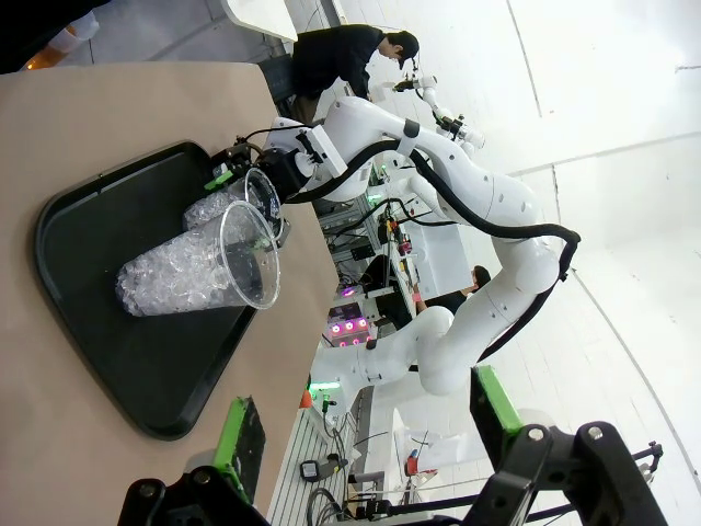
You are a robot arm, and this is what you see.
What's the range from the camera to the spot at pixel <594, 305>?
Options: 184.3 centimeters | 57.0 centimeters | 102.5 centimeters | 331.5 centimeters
331.5 centimeters
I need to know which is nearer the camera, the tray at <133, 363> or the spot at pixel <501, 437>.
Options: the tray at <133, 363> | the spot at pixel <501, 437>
the spot at pixel <501, 437>
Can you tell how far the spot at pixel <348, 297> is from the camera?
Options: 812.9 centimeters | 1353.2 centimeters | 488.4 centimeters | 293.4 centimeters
293.4 centimeters
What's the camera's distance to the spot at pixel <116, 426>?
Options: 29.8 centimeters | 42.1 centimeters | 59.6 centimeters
29.8 centimeters
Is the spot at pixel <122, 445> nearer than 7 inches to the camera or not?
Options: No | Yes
No
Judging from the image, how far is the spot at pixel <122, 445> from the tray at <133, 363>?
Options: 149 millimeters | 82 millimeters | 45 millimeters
82 millimeters
